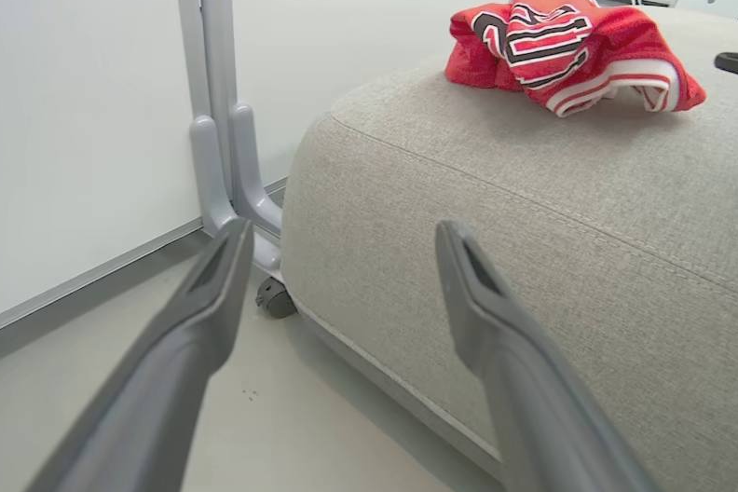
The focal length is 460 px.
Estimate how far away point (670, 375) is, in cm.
26.0
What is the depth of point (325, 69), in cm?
77.3
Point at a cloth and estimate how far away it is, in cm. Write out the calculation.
Location: (548, 46)
Opposite edges: (560, 115), (596, 4)
Apparent size = √((596 - 560)² + (115 - 4)²) = 117 px
True size ≈ 8.3 cm
Distance = focal length × true size / apparent size = 460 × 8.3 / 117 = 32.6 cm
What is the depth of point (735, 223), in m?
0.27
